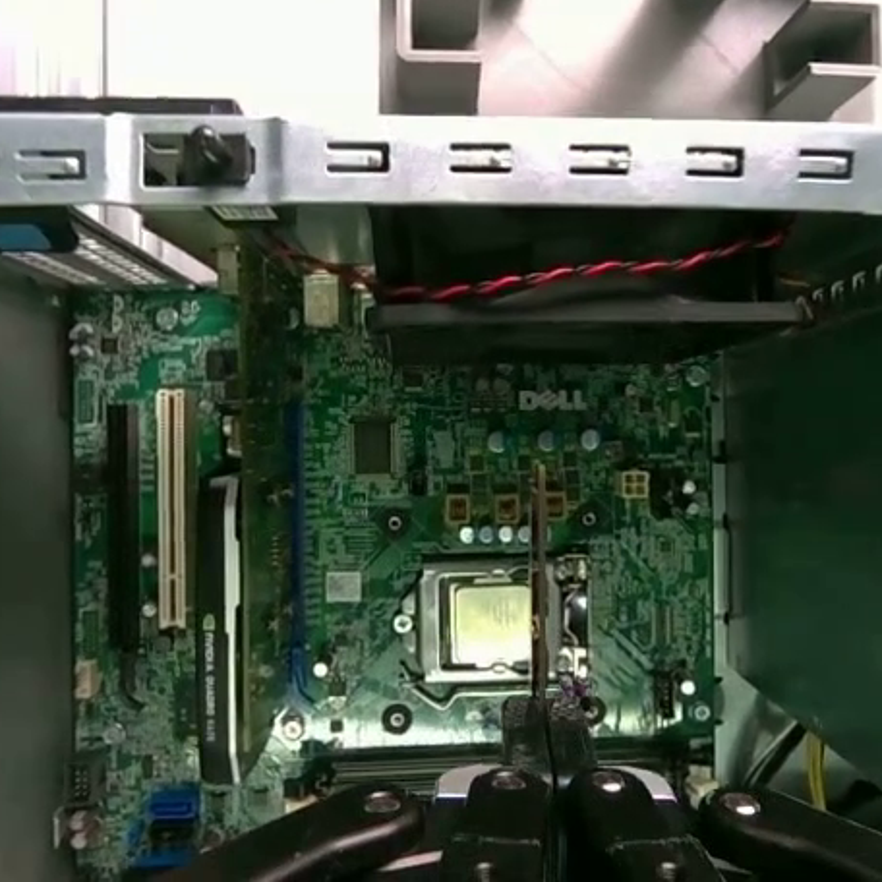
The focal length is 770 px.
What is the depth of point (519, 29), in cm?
30.9
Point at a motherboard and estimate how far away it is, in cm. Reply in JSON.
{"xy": [314, 519], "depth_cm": 29.1}
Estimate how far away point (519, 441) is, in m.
0.297
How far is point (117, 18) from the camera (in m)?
0.302
